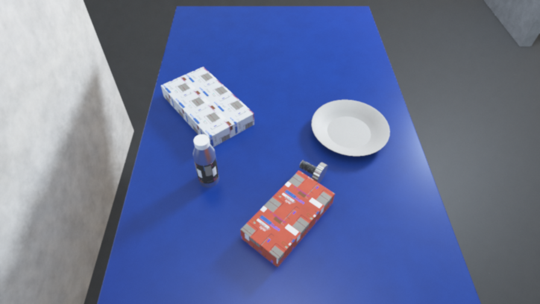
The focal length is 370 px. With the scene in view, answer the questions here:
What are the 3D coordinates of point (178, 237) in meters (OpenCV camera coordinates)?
(-0.181, 0.170, 0.736)

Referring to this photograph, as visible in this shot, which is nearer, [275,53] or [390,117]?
[390,117]

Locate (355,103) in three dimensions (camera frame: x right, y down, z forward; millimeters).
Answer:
(222, -125, 961)

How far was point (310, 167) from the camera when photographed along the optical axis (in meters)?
0.813

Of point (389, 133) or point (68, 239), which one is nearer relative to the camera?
point (389, 133)

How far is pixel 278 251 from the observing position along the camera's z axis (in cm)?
68.1

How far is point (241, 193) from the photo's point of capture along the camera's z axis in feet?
2.642

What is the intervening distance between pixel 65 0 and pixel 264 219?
3.260 ft

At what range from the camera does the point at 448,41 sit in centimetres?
231.6

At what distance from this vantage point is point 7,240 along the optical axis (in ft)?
2.940

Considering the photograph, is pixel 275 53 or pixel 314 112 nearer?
pixel 314 112

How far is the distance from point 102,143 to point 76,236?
0.378 m

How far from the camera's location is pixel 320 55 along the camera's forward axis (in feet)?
3.710

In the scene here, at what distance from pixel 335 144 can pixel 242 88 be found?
1.019ft

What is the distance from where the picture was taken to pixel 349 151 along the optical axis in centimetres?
87.2

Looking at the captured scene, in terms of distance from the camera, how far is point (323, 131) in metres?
0.916

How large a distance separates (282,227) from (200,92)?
1.421ft
